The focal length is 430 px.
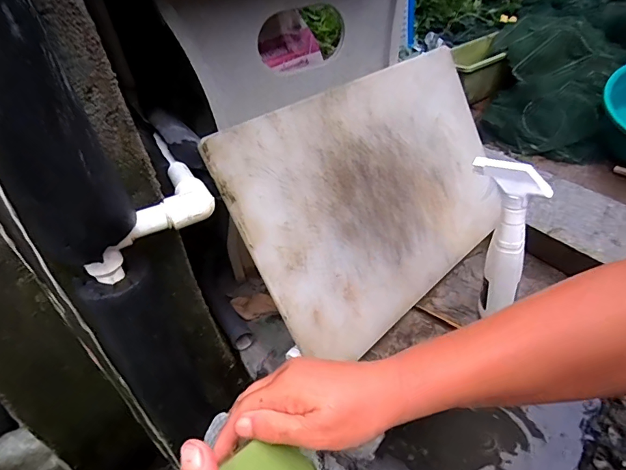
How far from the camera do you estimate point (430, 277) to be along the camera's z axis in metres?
0.730

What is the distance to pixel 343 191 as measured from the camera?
63.3cm

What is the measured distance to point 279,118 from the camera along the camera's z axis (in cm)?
57.4

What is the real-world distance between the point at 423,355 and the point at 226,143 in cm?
34.0

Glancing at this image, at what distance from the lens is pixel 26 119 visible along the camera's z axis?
31.0 cm

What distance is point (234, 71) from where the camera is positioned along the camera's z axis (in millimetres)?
617

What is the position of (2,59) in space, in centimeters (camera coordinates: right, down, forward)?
(-20.8, -11.8, 28.9)

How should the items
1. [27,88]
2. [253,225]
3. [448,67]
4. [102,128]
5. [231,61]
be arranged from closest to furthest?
1. [27,88]
2. [102,128]
3. [253,225]
4. [231,61]
5. [448,67]

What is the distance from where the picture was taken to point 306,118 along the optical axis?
608mm

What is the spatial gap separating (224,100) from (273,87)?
87 mm

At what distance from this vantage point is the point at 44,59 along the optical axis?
309 millimetres

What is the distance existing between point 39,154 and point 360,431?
313 mm

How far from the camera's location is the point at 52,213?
13.66 inches

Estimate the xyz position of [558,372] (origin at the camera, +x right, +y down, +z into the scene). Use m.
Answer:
(0.174, 0.098, 0.306)

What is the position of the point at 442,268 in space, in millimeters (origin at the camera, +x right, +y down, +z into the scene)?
(227, 59, 755)

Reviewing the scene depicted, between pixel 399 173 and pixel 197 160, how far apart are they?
342 mm

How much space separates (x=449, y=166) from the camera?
2.620 ft

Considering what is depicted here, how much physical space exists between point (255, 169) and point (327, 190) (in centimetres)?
11.7

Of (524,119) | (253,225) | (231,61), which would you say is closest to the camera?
(253,225)

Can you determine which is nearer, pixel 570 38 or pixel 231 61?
pixel 231 61

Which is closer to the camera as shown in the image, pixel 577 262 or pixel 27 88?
pixel 27 88

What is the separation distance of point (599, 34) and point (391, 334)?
1.417 meters

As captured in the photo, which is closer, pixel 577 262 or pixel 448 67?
pixel 448 67
